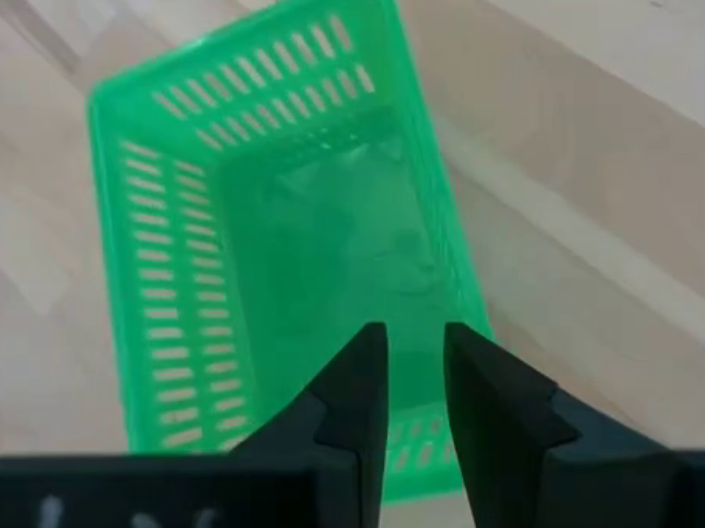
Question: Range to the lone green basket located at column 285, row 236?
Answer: 20.0 centimeters

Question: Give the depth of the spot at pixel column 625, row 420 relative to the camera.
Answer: 16.0 centimeters

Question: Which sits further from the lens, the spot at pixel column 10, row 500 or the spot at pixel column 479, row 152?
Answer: the spot at pixel column 479, row 152

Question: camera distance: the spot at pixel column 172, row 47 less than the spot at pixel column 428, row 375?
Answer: nope

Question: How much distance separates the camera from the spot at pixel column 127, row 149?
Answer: 17.5 centimeters

